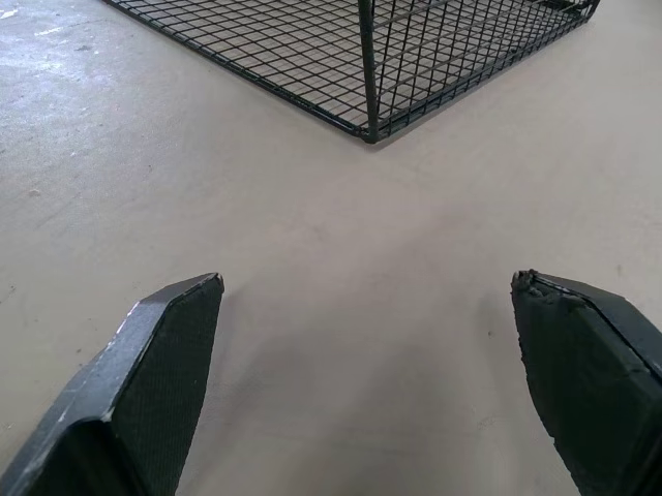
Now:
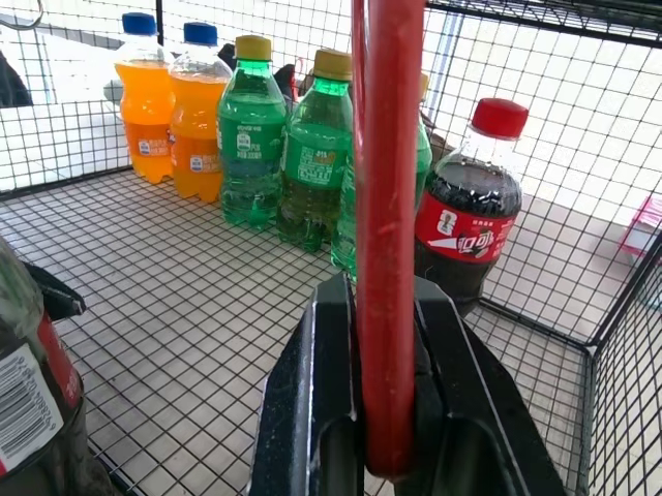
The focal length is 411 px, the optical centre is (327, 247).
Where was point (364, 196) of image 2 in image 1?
moved
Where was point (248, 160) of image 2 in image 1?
out of view
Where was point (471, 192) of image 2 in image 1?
out of view
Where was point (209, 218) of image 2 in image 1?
out of view
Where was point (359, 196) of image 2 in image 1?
moved
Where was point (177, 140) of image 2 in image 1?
out of view
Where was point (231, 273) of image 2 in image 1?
out of view
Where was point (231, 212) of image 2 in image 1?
out of view
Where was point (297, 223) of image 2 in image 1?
out of view
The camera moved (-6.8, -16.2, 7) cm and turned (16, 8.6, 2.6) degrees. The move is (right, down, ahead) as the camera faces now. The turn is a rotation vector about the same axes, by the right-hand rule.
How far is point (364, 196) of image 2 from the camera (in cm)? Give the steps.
Match in image 1: it moved, so can't triangulate
Depth by eye ≈ 5.9 cm
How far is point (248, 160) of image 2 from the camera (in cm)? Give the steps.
Match in image 1: out of view, so can't triangulate
Depth by eye ≈ 34.4 cm
